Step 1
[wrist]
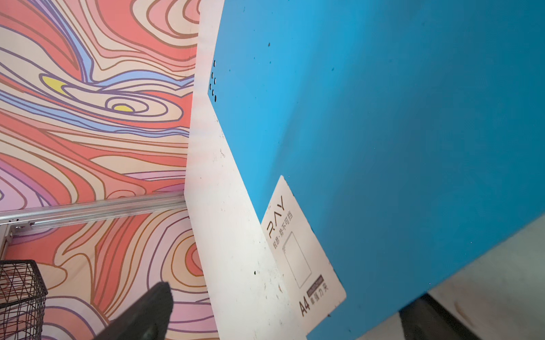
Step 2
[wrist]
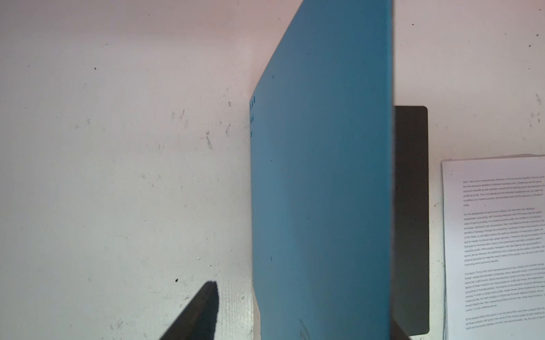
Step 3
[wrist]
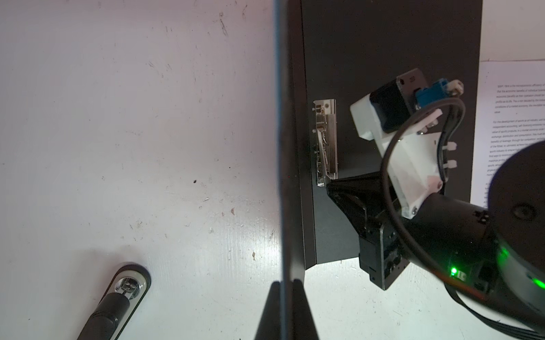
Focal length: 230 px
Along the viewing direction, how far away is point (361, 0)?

~0.260m

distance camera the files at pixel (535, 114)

~0.312m

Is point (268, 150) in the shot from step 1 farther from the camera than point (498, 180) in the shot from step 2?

No

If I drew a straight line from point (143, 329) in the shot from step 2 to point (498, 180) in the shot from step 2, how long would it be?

~0.530m

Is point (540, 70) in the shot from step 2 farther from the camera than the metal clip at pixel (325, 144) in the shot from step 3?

Yes

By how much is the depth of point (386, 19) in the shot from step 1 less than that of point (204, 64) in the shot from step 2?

0.197m

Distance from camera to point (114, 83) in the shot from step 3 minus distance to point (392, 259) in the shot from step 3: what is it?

~0.067m

